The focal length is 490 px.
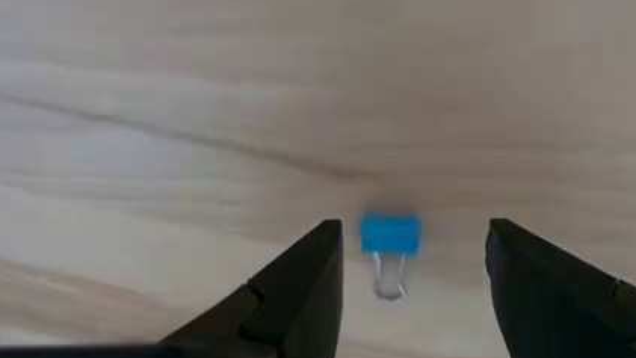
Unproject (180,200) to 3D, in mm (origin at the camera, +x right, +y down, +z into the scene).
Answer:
(-38, 6, 140)

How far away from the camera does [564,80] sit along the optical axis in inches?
4.39

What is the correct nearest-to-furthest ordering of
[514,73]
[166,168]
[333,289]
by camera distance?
[333,289], [514,73], [166,168]

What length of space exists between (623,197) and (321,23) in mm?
87

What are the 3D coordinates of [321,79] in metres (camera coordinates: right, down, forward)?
(0.001, -0.025, 0.124)

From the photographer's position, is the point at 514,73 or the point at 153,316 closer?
the point at 514,73

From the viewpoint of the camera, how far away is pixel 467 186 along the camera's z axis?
4.82 inches

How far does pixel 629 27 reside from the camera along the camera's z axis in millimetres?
106

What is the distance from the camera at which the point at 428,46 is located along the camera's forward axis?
116mm

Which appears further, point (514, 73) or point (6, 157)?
point (6, 157)

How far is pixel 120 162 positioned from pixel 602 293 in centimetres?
12.2

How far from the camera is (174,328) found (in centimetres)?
15.0

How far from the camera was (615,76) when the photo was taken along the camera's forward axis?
10.9 cm

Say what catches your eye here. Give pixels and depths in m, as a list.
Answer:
- tiny blue block [392, 236]: 0.124 m

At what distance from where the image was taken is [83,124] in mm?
140

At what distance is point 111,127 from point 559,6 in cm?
12.0

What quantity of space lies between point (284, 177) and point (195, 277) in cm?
4.0

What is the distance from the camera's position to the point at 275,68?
0.125 metres
